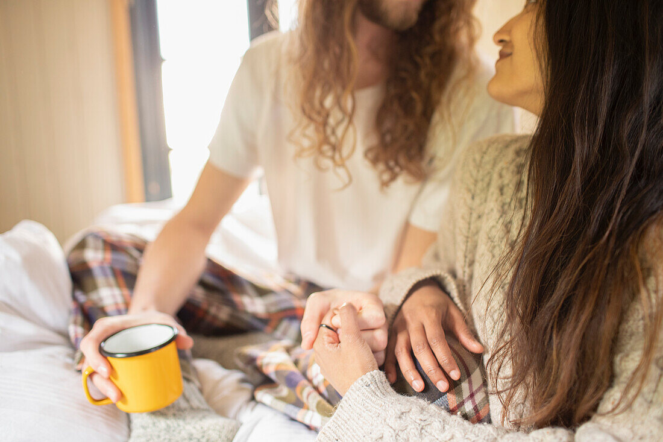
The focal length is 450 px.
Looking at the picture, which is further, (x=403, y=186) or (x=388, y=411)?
(x=403, y=186)

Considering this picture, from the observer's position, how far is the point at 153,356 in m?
0.48

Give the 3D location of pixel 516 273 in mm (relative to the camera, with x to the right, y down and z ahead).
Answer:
(182, 52, 440)

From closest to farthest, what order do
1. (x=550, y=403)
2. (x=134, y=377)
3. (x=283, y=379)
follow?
(x=550, y=403) < (x=134, y=377) < (x=283, y=379)

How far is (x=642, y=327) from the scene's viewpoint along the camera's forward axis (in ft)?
1.19

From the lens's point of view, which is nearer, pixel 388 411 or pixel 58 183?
pixel 388 411

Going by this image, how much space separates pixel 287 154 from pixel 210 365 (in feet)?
1.33

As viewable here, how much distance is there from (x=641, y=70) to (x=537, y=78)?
0.13 meters

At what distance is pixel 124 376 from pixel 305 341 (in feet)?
0.65

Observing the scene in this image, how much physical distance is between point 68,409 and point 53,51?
48cm

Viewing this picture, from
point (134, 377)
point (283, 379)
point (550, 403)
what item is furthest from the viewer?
point (283, 379)

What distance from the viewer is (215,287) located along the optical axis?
849mm

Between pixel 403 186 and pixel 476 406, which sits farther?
pixel 403 186

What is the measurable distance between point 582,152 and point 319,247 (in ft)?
1.84

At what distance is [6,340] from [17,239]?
16cm

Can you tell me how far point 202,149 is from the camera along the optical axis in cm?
82

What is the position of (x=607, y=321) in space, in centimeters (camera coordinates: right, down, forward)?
(22, 8, 36)

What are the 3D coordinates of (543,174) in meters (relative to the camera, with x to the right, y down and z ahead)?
(0.21, -0.05, 0.45)

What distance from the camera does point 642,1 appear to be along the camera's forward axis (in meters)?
0.37

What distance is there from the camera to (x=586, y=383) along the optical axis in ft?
1.25

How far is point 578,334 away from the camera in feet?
1.23

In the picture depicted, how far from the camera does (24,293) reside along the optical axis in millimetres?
660

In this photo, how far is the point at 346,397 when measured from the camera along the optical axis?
0.43 meters
